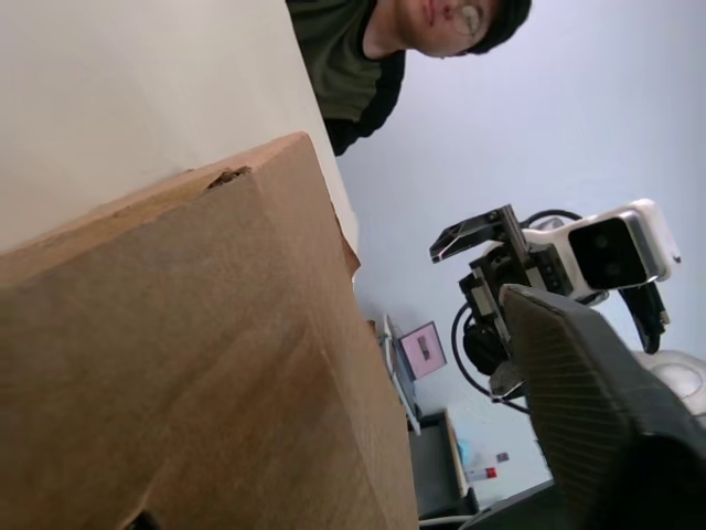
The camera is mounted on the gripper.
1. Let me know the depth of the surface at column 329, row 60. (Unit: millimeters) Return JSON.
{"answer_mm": 854}
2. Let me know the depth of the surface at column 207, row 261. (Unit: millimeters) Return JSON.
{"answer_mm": 62}
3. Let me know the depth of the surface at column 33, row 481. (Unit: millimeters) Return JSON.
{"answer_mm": 47}
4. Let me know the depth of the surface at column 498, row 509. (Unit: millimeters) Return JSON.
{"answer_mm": 297}
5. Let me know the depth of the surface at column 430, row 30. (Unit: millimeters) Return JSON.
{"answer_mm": 829}
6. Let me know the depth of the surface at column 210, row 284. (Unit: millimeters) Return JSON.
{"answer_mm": 62}
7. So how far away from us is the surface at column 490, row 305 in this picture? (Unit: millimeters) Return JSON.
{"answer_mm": 272}
